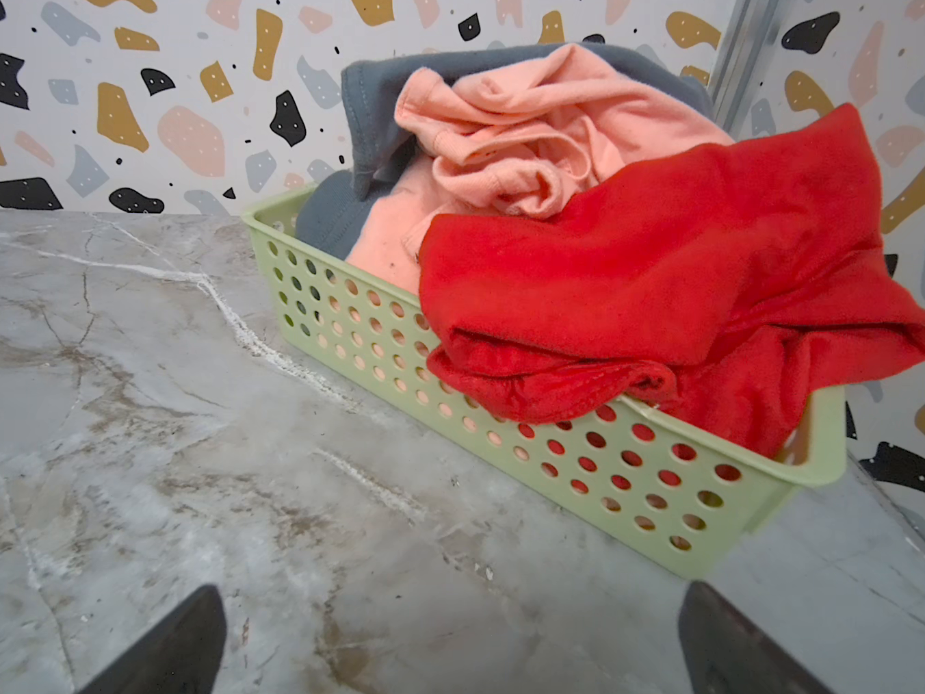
(1) Quick check: is the basket at (662,483) more than 260 mm away from the fingertips on the gripper, as the crow flies? Answer yes or no.
Solution: no
(2) In the image, is the basket at (662,483) up or down from the red cloth at (703,289)?
Solution: down
(3) For the red cloth at (703,289) to end up horizontally centred in the image, which way sideways does it need to move?
Solution: left
